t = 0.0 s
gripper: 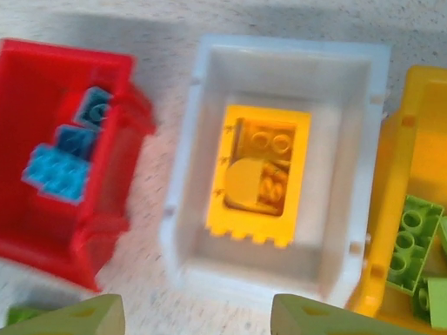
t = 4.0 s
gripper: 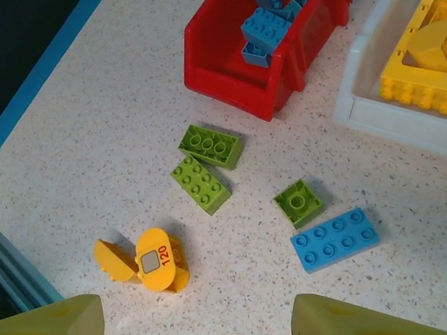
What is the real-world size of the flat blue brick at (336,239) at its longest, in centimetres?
Looks like 6 cm.

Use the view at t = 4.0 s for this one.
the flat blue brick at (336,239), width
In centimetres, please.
Roughly 3 cm.

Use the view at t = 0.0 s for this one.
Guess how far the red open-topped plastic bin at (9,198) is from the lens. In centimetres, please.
Approximately 30 cm.

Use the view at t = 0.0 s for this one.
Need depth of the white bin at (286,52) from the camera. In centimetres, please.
Its depth is about 22 cm.

